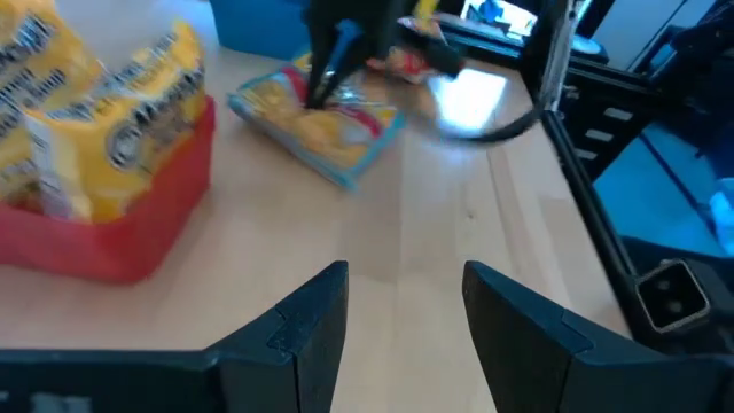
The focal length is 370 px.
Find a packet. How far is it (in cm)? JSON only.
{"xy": [108, 139], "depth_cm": 17.0}
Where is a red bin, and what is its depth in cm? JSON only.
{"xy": [112, 252], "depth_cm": 19.0}
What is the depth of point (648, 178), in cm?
217.6
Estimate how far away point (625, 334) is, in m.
0.28
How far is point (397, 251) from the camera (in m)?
0.29
